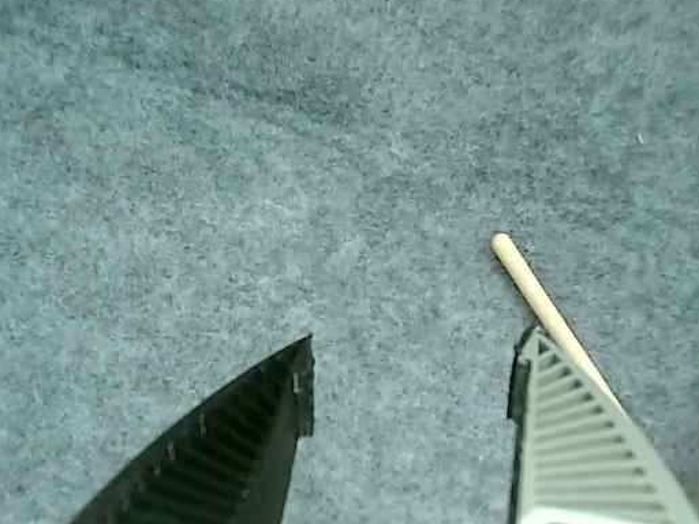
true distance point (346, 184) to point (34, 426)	4.9 in.
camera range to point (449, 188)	7.0 in.
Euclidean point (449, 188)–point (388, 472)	3.5 in.
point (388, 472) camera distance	7.4 in.
